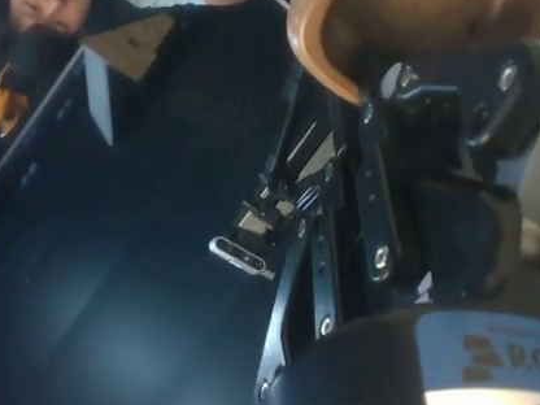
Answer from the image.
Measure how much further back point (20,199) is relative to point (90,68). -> ~0.60 metres
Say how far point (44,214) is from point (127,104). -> ~0.74 metres
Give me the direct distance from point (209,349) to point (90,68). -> ~2.02 metres
